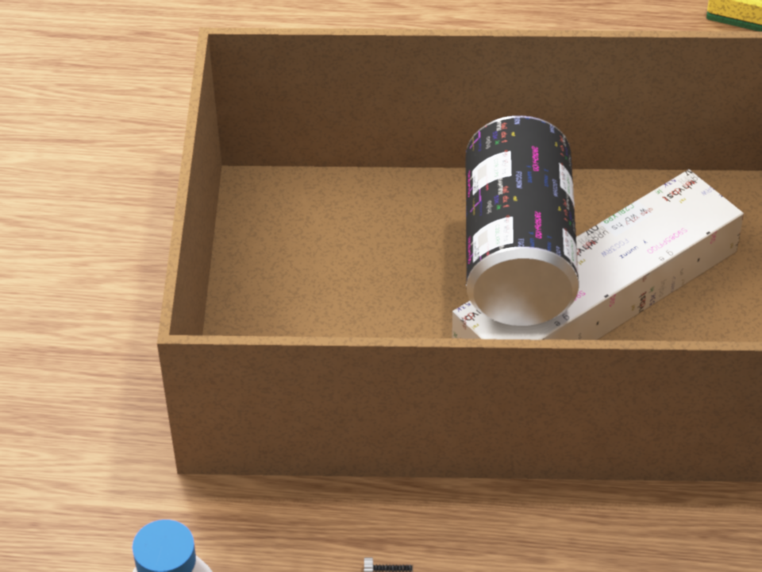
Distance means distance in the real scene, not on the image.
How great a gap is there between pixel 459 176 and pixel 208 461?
28.6 cm

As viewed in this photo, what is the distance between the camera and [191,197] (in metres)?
1.13

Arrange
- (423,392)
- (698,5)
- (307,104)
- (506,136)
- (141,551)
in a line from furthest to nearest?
(698,5) → (307,104) → (506,136) → (423,392) → (141,551)

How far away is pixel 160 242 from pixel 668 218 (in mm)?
329

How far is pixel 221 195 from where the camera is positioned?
1272mm

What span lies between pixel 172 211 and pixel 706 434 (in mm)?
395

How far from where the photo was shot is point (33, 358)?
1.18 m

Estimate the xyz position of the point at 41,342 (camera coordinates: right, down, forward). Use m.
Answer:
(-0.212, 0.035, 1.193)

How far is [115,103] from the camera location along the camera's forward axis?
1.34m

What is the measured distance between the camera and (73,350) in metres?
1.19

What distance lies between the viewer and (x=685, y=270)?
1.20 meters

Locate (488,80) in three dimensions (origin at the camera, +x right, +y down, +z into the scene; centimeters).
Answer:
(6.9, -13.2, 122.6)

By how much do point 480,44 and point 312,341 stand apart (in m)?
0.27

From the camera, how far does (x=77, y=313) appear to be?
3.964 feet

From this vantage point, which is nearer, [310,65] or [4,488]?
[4,488]

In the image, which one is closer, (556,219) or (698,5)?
(556,219)

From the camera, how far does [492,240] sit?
1.11 metres

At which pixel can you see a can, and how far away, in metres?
(520,222), 1.112 metres
